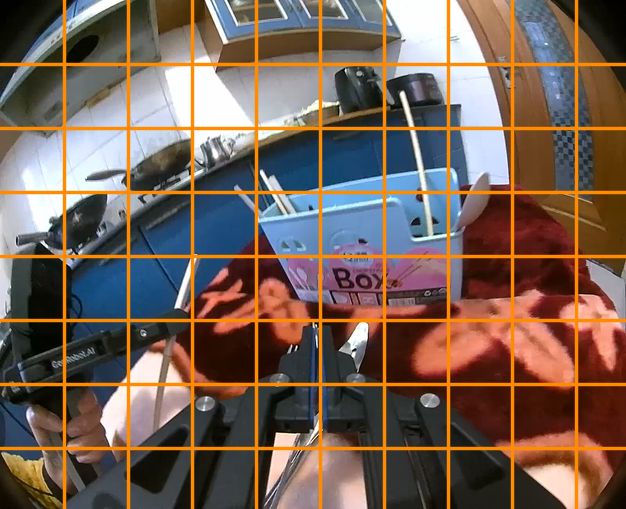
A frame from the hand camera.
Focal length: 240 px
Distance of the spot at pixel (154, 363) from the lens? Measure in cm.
26.3 centimeters
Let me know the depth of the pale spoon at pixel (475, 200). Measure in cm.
12.4 centimeters
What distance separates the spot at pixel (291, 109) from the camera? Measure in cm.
108.0 centimeters
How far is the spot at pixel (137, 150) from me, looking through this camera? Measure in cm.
79.8 centimeters
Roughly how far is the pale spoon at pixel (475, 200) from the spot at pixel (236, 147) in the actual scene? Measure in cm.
91.2 centimeters
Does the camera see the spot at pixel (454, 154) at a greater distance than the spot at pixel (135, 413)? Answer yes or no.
Yes
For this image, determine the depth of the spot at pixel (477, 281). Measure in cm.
21.6 centimeters
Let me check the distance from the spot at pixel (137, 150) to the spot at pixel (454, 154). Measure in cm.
165.8 centimeters
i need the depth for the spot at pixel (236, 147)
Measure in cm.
81.2 centimeters
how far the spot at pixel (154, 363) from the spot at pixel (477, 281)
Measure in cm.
41.7 centimeters
